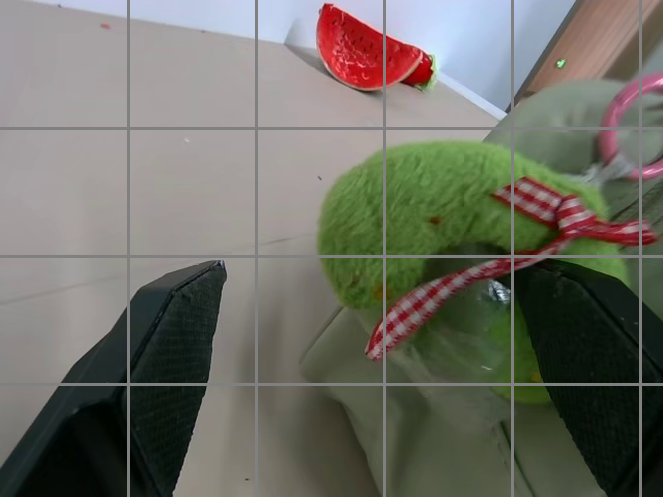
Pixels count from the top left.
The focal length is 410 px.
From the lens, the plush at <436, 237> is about 3.5 in away.
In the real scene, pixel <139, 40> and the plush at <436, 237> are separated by 17.3 in, point to point.
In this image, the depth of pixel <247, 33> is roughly 21.1 in.
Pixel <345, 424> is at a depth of 6.9 in.
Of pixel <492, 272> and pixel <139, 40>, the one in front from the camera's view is pixel <492, 272>.
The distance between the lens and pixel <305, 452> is 6.3 in.
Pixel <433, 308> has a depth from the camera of 3.5 in.
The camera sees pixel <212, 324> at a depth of 3.7 in.
